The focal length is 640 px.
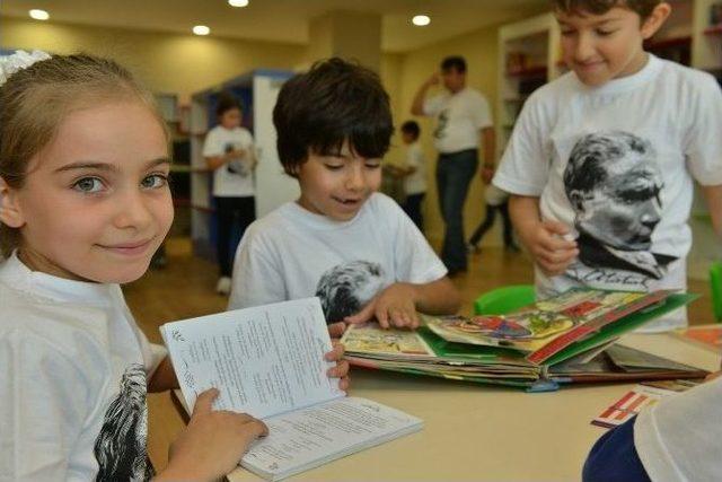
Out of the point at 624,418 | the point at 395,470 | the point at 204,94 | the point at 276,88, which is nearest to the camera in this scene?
the point at 395,470

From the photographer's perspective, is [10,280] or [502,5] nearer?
[10,280]

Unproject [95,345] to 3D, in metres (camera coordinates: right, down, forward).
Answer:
(-0.25, 0.10, 0.61)

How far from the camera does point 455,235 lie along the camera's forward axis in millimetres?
4750

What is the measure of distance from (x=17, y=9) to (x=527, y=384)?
7.72 metres

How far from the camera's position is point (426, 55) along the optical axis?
8367 mm

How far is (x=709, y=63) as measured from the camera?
445cm

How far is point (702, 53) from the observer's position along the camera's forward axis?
4441 mm

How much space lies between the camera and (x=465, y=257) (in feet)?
16.0

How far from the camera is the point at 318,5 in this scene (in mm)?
6449

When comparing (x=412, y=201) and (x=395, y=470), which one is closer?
(x=395, y=470)

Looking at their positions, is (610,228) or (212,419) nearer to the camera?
(212,419)

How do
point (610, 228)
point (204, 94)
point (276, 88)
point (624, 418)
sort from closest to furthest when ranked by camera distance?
1. point (624, 418)
2. point (610, 228)
3. point (276, 88)
4. point (204, 94)

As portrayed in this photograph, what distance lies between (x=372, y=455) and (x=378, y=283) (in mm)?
668

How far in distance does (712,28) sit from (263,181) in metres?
3.19

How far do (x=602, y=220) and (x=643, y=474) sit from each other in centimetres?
82

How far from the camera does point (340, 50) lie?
666cm

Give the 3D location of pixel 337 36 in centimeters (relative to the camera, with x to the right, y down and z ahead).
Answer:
(-24, -210, 663)

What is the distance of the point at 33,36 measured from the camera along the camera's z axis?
7.48 m

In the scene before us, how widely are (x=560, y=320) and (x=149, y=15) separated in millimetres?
7149

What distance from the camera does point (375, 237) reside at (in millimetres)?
1303

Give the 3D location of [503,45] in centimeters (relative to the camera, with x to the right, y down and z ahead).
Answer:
(145, -199, 655)

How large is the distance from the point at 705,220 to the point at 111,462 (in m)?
4.80
